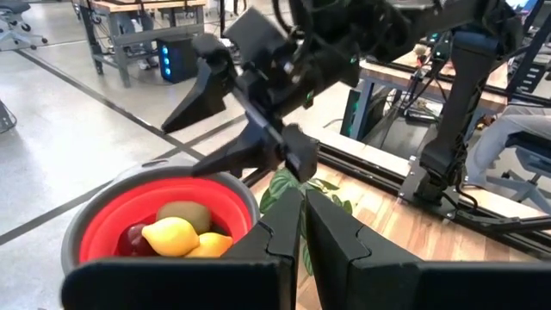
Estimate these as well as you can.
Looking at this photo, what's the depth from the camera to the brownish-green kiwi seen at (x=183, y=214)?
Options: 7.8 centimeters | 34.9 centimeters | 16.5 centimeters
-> 34.9 centimeters
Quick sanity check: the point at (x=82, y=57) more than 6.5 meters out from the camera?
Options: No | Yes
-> No
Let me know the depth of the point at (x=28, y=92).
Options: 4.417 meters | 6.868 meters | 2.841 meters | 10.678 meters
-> 2.841 meters
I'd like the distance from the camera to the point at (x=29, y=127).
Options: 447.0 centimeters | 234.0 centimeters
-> 234.0 centimeters
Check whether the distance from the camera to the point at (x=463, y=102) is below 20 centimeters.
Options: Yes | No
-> No
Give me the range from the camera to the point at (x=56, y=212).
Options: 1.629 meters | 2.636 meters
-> 1.629 meters
